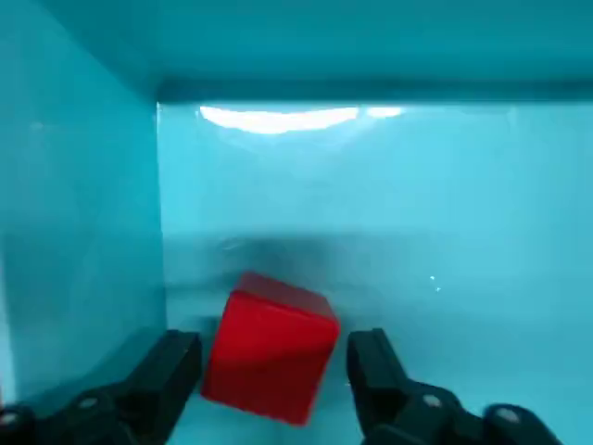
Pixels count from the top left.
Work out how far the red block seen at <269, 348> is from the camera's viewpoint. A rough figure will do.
15 centimetres

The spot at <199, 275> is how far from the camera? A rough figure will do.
20 centimetres

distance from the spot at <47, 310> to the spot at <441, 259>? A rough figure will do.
18 centimetres

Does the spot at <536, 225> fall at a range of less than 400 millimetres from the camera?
Yes

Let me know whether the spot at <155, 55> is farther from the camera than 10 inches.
No

